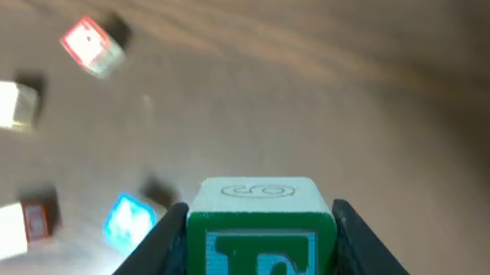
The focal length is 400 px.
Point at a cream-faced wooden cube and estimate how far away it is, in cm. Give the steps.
Position in the image: (6, 106)
Edge pixels: (4, 127), (10, 81)
Apparent size = √((10 - 4)² + (127 - 81)²) = 46 px
Real size ≈ 3.6 cm
Distance = focal length · real size / apparent size = 400 · 3.6 / 46 = 31.3 cm
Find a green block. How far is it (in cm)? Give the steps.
Position in the image: (262, 232)
Edge pixels: (188, 246), (335, 246)
Apparent size = 335 - 188 = 147 px
Real size ≈ 2.9 cm
Distance = focal length · real size / apparent size = 400 · 2.9 / 147 = 7.9 cm
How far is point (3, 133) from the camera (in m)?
0.336
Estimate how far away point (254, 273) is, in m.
0.077
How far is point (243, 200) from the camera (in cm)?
8.7
